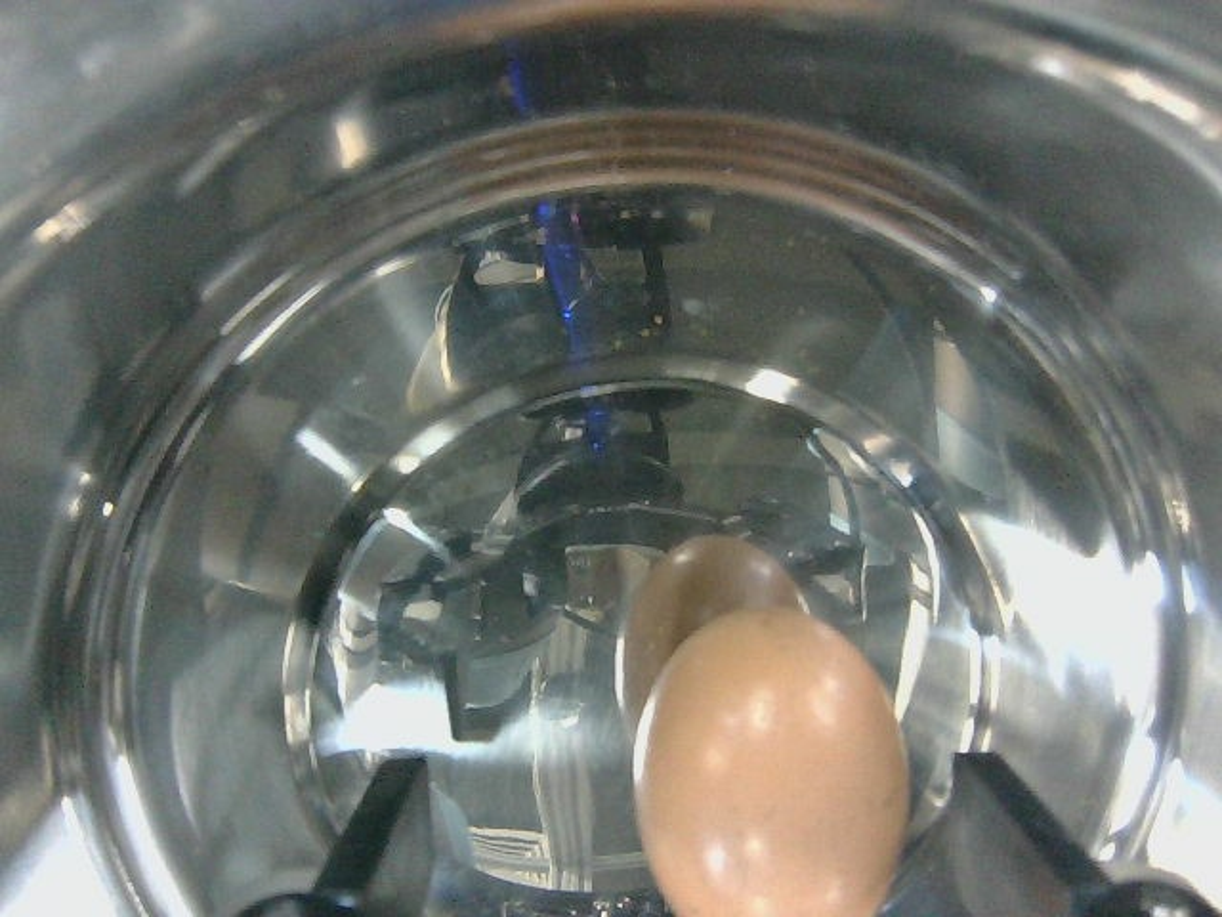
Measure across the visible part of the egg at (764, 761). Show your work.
True size ~ 3.7 cm
Edges: (634, 761), (904, 761)
Apparent size = 904 - 634 = 270 px
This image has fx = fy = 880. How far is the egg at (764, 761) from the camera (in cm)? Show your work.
Depth = focal length * true size / apparent size = 880 * 3.7 / 270 = 12.1 cm
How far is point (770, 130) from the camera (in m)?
0.13
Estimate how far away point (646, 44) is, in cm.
11.3
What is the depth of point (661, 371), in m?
0.16
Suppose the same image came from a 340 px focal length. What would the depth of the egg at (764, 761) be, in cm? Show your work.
Depth = focal length * true size / apparent size = 340 * 3.7 / 270 = 4.7 cm
